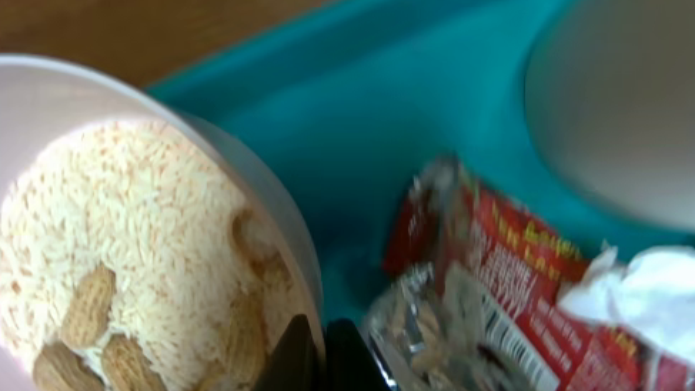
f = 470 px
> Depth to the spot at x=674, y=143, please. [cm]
around 7.9 centimetres
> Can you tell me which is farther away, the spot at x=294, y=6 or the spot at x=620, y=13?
the spot at x=294, y=6
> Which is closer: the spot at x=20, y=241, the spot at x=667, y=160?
the spot at x=667, y=160
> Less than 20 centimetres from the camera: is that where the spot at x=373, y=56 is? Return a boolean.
true
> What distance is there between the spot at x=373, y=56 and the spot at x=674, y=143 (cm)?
around 8.4 centimetres
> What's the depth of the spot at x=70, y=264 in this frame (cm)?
around 13.1 centimetres
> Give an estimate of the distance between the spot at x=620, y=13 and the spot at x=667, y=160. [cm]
around 2.8 centimetres
